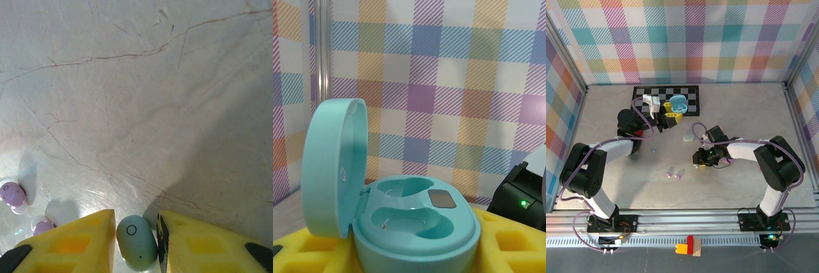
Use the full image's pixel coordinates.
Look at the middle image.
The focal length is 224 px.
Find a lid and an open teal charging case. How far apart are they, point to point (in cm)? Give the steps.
Lid: at (333, 165), depth ≈ 4.9 cm
Open teal charging case: at (412, 227), depth ≈ 6.7 cm
Difference across the image ≈ 2.7 cm
Depth difference = 6.7 − 4.9 = 1.8 cm
Total distance = √(difference across the image² + depth difference²) = √(2.7² + 1.8²) = 3.2 cm
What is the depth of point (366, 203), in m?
0.07
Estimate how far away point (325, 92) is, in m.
0.76
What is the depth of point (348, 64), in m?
0.74
